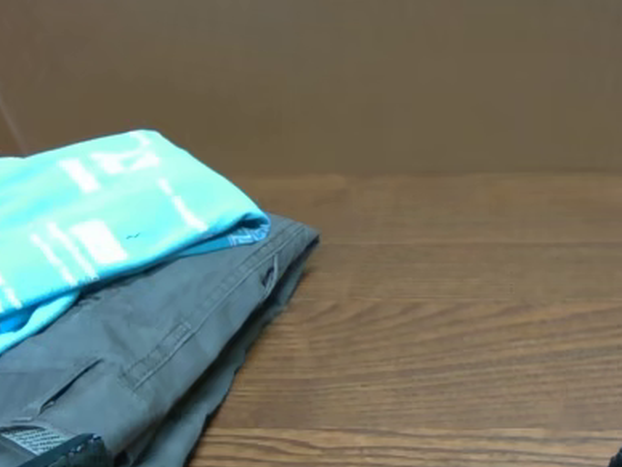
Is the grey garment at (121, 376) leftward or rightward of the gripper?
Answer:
left
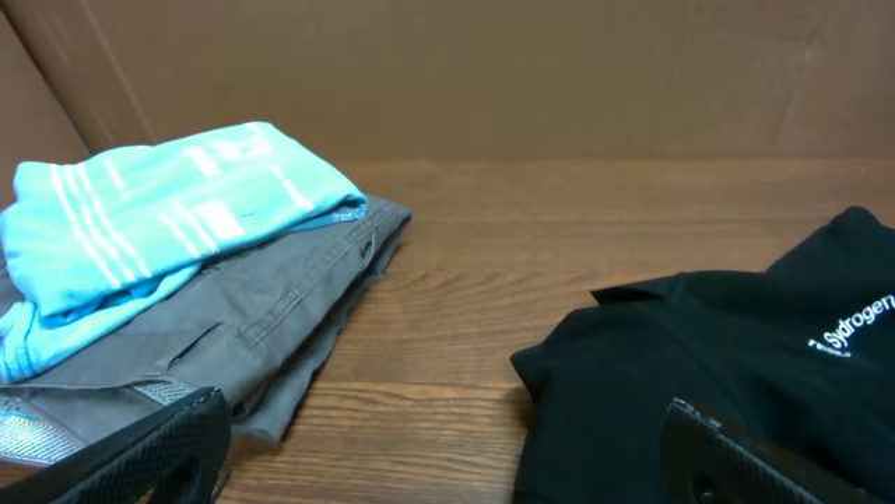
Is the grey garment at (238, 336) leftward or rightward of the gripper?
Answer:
left
